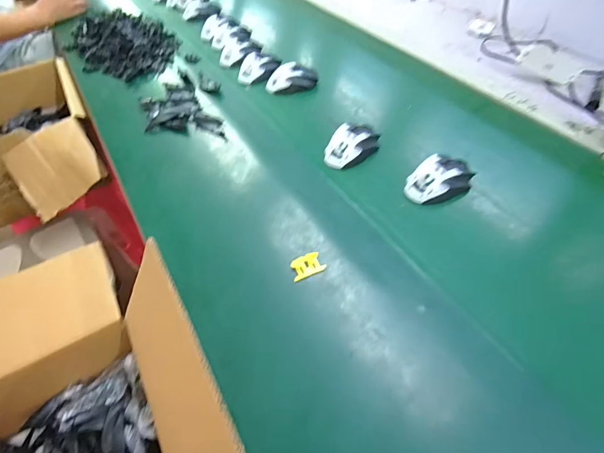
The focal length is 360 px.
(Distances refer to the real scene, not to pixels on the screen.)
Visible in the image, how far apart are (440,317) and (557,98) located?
537mm

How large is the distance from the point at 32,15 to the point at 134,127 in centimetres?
71.8

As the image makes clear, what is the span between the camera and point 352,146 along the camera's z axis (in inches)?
24.22

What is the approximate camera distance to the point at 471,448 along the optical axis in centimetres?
39.4

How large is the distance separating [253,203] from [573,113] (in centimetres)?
60.3

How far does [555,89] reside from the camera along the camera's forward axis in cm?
74.0

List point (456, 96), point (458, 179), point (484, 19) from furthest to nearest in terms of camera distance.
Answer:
point (484, 19), point (456, 96), point (458, 179)

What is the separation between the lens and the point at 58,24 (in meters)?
1.10

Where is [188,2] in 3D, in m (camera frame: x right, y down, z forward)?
(-0.351, -0.692, 1.082)

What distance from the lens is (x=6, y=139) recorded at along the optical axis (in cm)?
77.1

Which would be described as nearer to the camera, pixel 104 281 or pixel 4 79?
pixel 104 281

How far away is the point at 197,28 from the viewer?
103.7 centimetres

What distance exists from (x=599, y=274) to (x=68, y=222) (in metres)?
1.32

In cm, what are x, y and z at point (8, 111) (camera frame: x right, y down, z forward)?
(-87.1, -34.1, 102.8)

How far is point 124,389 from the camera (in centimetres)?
59.7

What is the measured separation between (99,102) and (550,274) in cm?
123.0

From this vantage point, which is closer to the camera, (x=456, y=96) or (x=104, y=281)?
(x=104, y=281)

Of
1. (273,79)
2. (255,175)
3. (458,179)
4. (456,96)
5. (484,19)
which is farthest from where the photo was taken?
(484,19)

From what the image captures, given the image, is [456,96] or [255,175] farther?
[456,96]

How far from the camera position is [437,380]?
42.7cm

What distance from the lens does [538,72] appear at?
728mm

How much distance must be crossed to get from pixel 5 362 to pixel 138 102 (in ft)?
1.76

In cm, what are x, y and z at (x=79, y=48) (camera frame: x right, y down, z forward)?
(-60.6, -48.5, 94.5)
